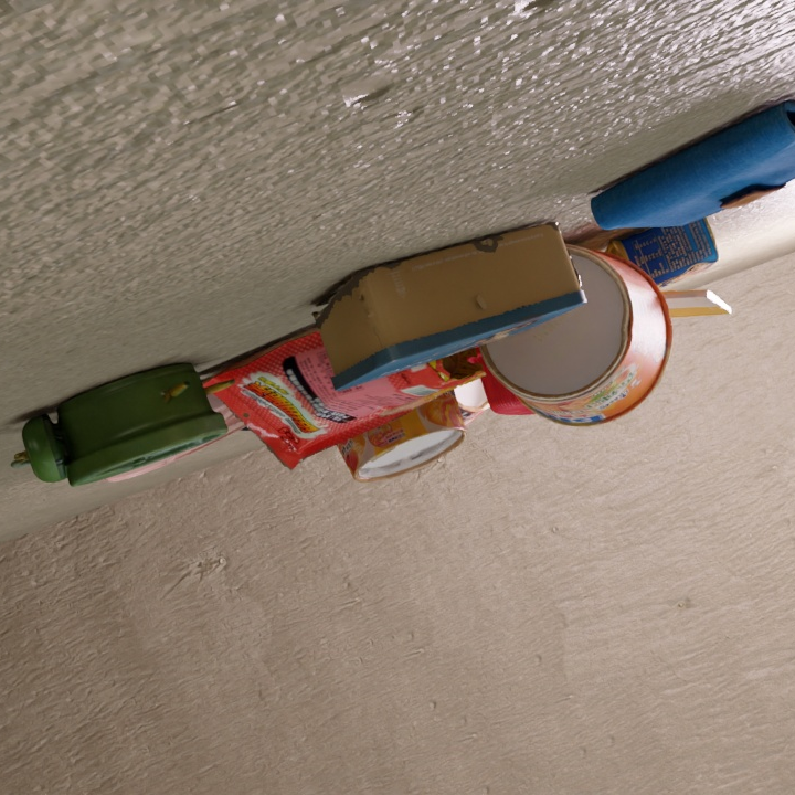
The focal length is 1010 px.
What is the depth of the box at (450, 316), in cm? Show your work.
Endpoints: (322, 340), (570, 259)
Actual size ≈ 17.1 cm
Apparent size = √((570 − 322)² + (340 − 259)²) = 261 px
Distance from the camera = focal length × actual size ÷ apparent size = 1010 × 17.1 ÷ 261 = 66.2 cm
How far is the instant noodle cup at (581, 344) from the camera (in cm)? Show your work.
Endpoints: (646, 274), (531, 410)
Actual size ≈ 14.2 cm
Apparent size = √((646 − 531)² + (410 − 274)²) = 178 px
Distance from the camera = focal length × actual size ÷ apparent size = 1010 × 14.2 ÷ 178 = 80.6 cm
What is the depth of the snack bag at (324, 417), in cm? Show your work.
Endpoints: (268, 449), (476, 349)
Actual size ≈ 18.2 cm
Apparent size = √((476 − 268)² + (449 − 349)²) = 231 px
Distance from the camera = focal length × actual size ÷ apparent size = 1010 × 18.2 ÷ 231 = 79.6 cm
